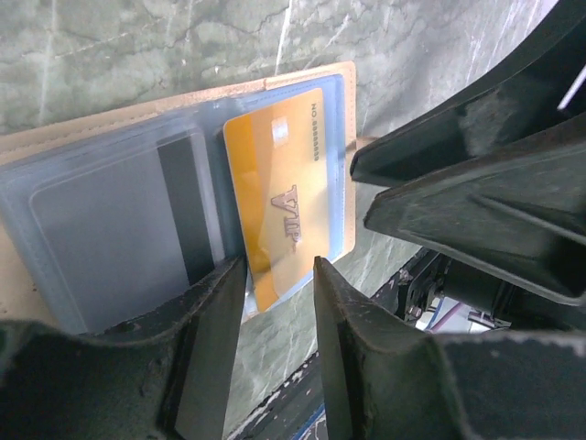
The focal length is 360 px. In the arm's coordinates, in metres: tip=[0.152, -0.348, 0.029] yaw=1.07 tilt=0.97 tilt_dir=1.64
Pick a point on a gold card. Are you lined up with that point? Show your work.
Gold card: pixel (276, 144)
Where the gripper would land if it went straight down: (271, 257)
Error right in the picture ~ 0.004 m
Error up in the picture ~ 0.048 m
Picture right, in the arm's axes = (cos(yaw), sin(yaw)) = (cos(1.07), sin(1.07)) = (0.480, 0.877)
Picture up, in the arm's axes = (-sin(yaw), cos(yaw)) = (-0.877, 0.480)
Move = error right * picture right + error up * picture up = 0.004 * (0.480, 0.877) + 0.048 * (-0.877, 0.480) = (-0.040, 0.027) m
Goal = tip + move = (0.152, -0.348) + (-0.040, 0.027) = (0.112, -0.321) m
Distance to move = sqrt((-0.040)**2 + 0.027**2) = 0.048 m
Lined up (within 0.02 m)? 0.048 >= 0.02, so no
